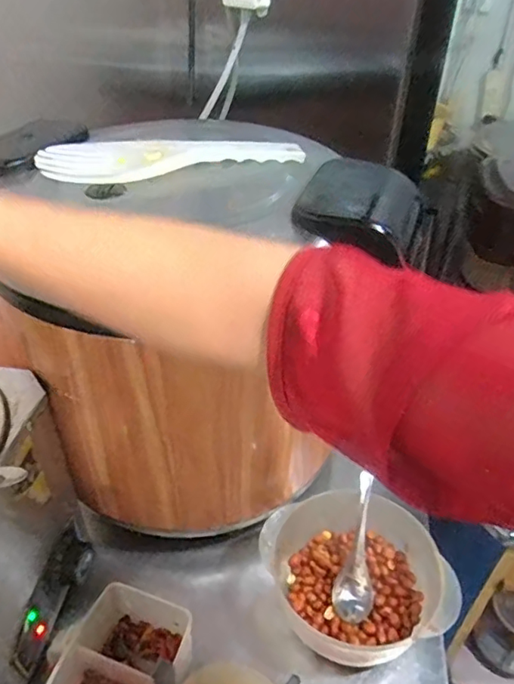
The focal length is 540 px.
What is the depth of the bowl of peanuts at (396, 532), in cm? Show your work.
Edge pixels: (313, 495), (395, 659)
True size ≈ 18.3 cm
Apparent size = √((395 − 313)² + (659 − 495)²) = 183 px
Distance = focal length × true size ÷ apparent size = 540 × 18.3 ÷ 183 = 54.0 cm
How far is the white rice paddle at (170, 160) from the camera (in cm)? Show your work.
Edge pixels: (33, 161), (304, 161)
True size ≈ 26.5 cm
Apparent size = 304 − 33 = 271 px
Distance = focal length × true size ÷ apparent size = 540 × 26.5 ÷ 271 = 52.8 cm
